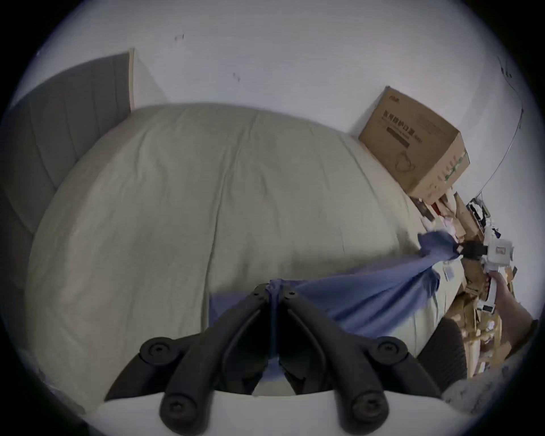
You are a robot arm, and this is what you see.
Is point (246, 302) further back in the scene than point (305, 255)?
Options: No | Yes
No
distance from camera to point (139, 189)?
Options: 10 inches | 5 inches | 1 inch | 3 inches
10 inches
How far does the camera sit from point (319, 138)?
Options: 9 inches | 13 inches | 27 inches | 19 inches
27 inches
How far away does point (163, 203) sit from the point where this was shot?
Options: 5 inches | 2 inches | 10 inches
10 inches
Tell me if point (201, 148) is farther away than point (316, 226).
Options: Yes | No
Yes
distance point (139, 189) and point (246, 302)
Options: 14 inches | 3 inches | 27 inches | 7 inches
14 inches
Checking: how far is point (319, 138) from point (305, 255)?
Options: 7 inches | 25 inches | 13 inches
25 inches
